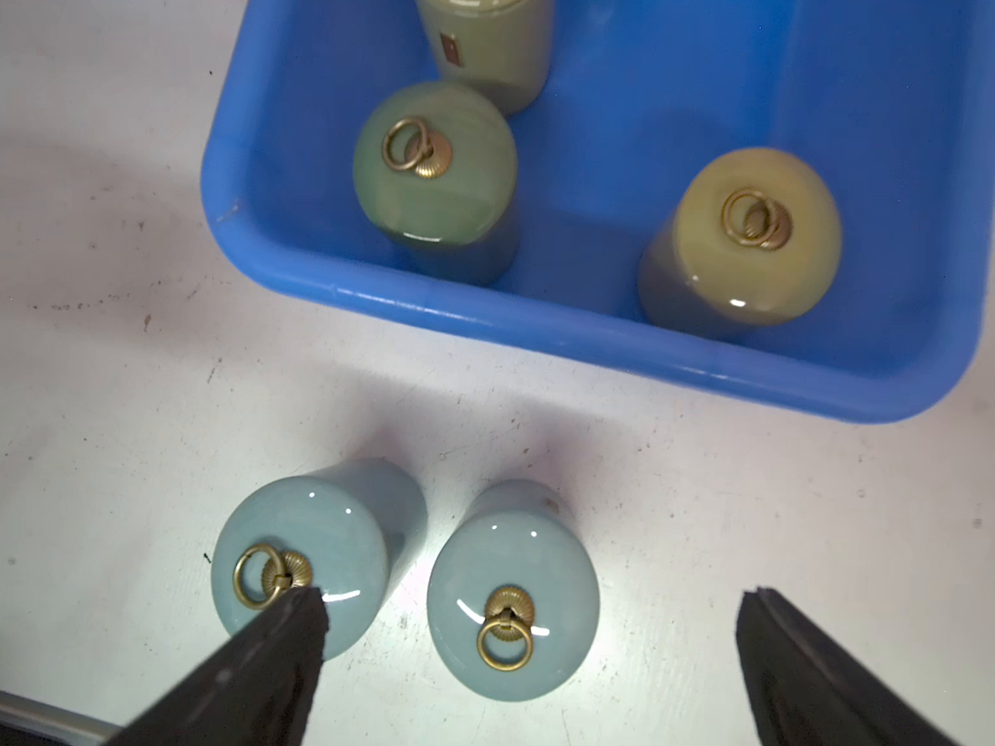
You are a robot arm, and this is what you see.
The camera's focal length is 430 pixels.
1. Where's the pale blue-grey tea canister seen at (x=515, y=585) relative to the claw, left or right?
Left
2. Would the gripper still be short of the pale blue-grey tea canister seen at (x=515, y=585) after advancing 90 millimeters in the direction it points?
No
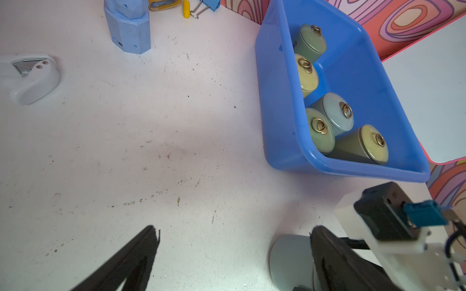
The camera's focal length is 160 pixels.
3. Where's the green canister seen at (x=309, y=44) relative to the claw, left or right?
Right
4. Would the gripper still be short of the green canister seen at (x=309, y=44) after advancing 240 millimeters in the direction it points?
Yes
